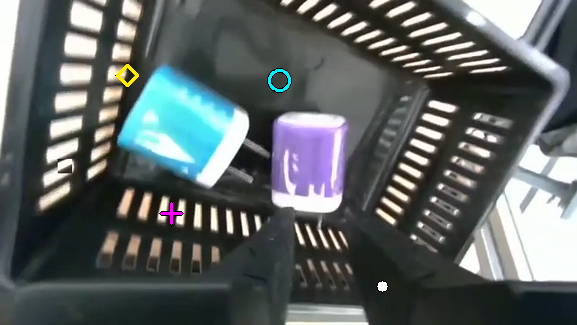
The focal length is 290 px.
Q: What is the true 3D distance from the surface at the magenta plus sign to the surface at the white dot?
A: 0.096m
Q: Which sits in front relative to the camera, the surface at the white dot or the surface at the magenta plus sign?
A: The surface at the white dot
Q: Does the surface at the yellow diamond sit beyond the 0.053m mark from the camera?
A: Yes
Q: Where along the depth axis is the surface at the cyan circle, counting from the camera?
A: 0.135m
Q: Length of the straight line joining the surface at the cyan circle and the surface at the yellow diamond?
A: 0.062m
